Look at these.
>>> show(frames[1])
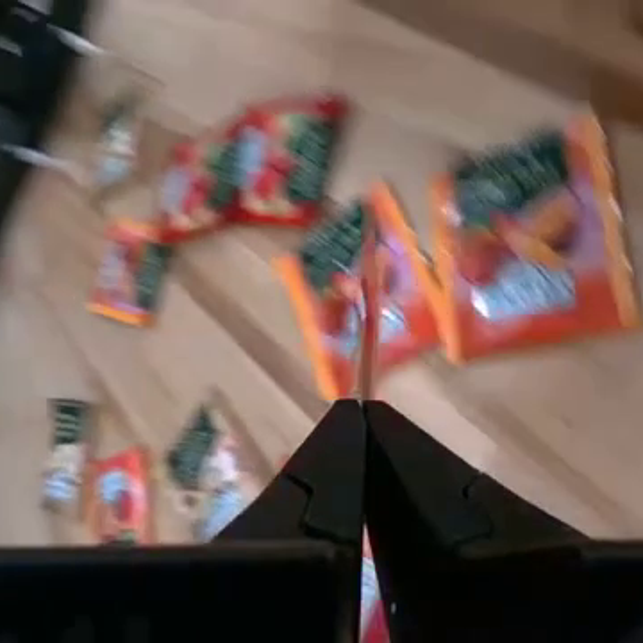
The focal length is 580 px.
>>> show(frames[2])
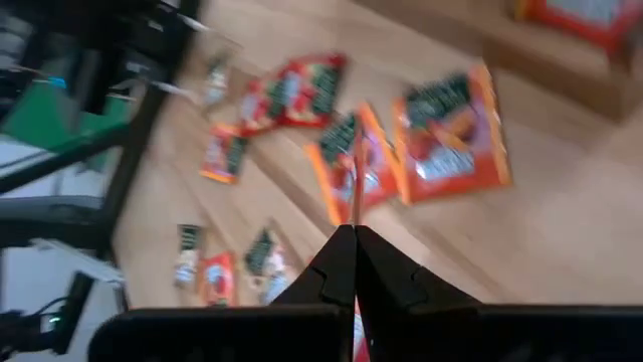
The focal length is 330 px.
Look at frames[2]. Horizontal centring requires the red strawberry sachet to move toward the left.
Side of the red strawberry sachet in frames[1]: right.
